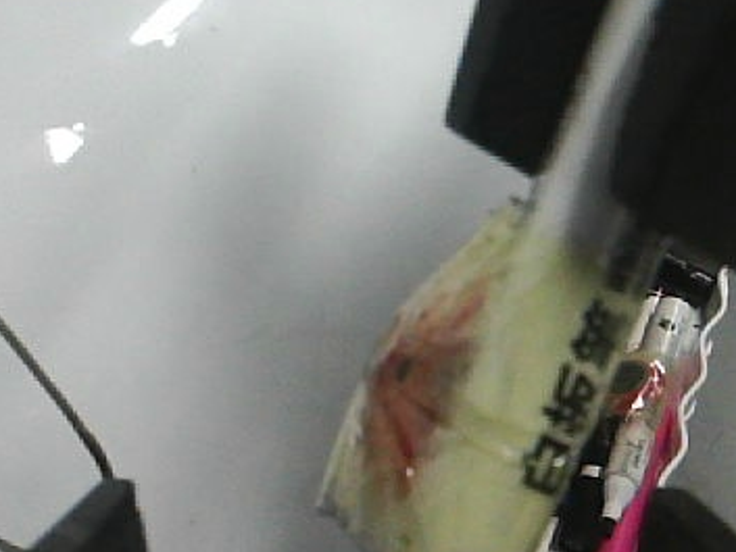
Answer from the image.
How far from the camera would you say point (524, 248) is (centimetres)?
The camera is 10.6 cm from point (524, 248).
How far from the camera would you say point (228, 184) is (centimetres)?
The camera is 21.4 cm from point (228, 184).
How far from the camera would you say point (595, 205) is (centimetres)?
The camera is 10.2 cm from point (595, 205).
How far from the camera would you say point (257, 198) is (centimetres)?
The camera is 21.8 cm from point (257, 198).
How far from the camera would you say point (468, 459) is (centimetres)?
The camera is 10.5 cm from point (468, 459).
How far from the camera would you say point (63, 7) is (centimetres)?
The camera is 19.7 cm from point (63, 7).
